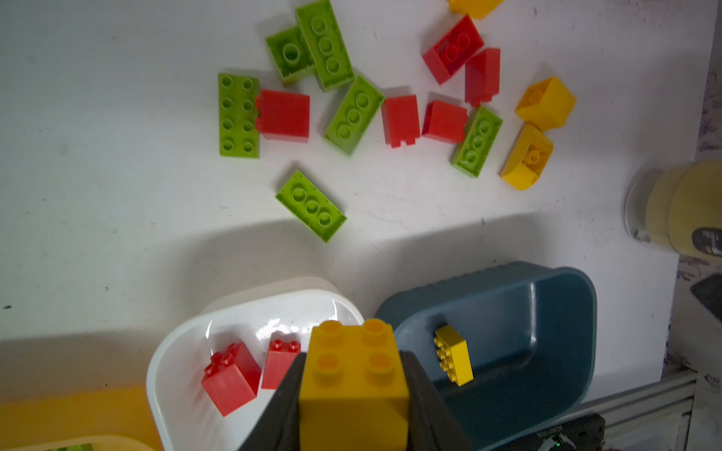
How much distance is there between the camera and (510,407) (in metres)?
0.293

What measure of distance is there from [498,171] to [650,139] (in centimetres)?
24.1

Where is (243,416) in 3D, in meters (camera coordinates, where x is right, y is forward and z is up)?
(-0.116, 0.261, -0.187)

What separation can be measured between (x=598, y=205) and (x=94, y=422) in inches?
21.93

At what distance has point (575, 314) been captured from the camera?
0.283 metres

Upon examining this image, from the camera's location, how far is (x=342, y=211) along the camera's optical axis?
25.9 cm

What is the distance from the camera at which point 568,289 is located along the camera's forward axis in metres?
0.280

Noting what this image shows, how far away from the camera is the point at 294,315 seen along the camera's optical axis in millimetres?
259

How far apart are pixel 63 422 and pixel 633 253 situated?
645mm

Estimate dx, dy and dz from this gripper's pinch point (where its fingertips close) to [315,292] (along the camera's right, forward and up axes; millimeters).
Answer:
(-30, 100, 1)

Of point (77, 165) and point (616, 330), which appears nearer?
point (77, 165)

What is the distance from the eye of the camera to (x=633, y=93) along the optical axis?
32.2 centimetres

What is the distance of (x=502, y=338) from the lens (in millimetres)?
325

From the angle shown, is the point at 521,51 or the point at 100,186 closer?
the point at 100,186

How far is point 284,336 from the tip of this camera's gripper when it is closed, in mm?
191

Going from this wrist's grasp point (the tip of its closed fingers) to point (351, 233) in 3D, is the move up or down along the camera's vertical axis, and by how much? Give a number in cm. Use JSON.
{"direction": "up", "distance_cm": 4.0}

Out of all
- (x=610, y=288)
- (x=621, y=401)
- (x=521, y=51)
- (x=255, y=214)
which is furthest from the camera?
(x=621, y=401)

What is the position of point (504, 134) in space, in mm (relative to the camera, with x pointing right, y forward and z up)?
(169, 288, 94)

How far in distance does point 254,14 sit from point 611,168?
1.472 feet

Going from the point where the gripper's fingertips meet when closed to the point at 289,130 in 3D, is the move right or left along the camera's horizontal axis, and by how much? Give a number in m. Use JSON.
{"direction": "left", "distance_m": 0.054}

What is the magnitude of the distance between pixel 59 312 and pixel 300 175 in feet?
0.759

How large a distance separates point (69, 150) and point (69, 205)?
0.136 feet

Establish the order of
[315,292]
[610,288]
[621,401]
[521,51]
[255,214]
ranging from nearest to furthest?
[315,292]
[255,214]
[521,51]
[610,288]
[621,401]

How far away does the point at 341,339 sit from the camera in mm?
88

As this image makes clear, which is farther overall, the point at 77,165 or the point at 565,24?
the point at 565,24

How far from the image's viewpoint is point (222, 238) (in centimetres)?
23.7

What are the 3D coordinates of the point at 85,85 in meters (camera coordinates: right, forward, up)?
(-0.213, 0.199, 0.101)
